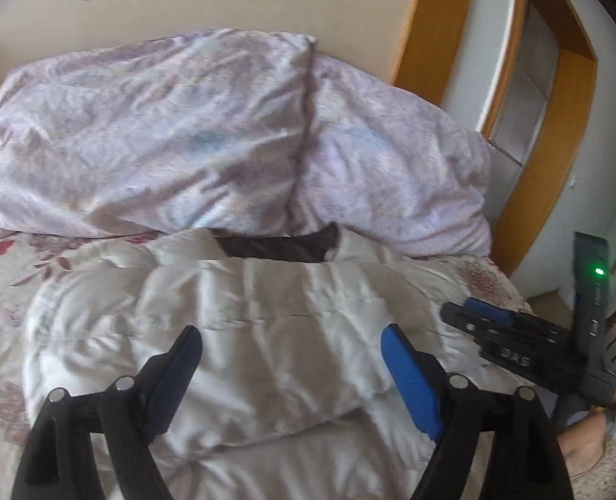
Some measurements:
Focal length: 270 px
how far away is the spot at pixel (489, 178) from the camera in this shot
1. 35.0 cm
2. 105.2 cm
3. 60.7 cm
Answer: 3.
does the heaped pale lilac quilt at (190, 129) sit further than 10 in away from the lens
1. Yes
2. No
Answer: 1.
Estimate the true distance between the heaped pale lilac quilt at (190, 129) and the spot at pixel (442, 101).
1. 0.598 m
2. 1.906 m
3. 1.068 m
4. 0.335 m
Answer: 1.
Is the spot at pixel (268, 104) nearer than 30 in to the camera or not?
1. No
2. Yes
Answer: 2.
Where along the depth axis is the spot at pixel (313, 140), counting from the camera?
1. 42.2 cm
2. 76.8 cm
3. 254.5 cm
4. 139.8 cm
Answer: 1.
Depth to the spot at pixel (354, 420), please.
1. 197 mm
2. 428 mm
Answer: 1.
